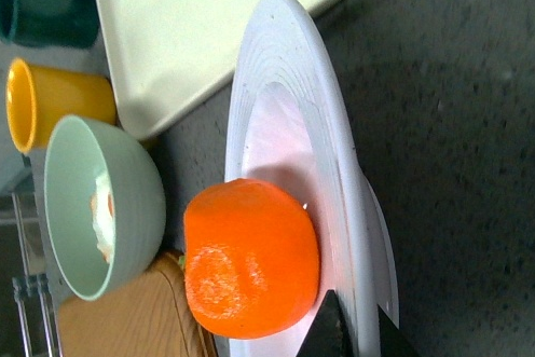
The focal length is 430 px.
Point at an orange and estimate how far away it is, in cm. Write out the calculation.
Pixel: (252, 258)
Edges: (251, 179), (251, 339)
Span in the image = 339 - 179 = 160 px
True span ~ 5.7 cm
Depth = focal length * true span / span in the image = 430 * 5.7 / 160 = 15.3 cm
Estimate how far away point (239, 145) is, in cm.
20.8
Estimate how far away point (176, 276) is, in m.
0.313
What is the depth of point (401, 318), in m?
0.195
